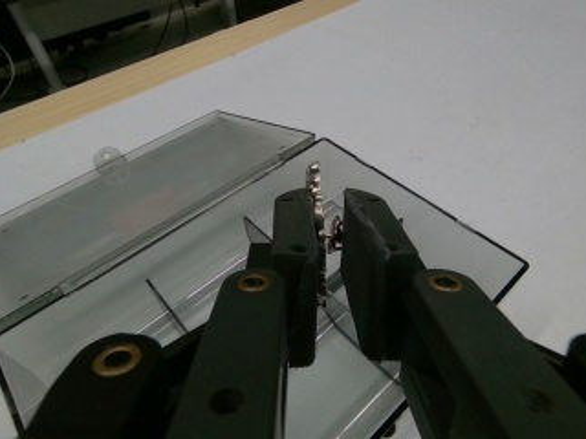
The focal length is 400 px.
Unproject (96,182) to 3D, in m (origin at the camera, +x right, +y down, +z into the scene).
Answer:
(-0.137, -0.026, 0.277)

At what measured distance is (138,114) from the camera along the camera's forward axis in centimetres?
33.3

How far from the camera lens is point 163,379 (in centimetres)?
6.3

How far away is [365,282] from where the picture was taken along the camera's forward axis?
0.086m

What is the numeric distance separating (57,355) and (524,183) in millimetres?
286

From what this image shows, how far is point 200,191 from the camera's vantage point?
0.263 m

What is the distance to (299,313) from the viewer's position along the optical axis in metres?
0.082

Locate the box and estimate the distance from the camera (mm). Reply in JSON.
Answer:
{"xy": [423, 220], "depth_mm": 197}

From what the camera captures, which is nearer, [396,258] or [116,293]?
[396,258]

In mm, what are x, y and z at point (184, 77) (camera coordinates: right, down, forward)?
(-101, -132, 369)

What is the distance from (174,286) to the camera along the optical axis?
0.704ft

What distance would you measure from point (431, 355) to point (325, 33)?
1.340ft

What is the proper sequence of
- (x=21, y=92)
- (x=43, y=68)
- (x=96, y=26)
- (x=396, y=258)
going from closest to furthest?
(x=396, y=258) < (x=43, y=68) < (x=21, y=92) < (x=96, y=26)

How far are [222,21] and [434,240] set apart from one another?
191.8 centimetres

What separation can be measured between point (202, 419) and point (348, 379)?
14.5 cm

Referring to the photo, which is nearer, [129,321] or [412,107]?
[129,321]

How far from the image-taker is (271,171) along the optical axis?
0.214 metres

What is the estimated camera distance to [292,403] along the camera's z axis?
173 millimetres
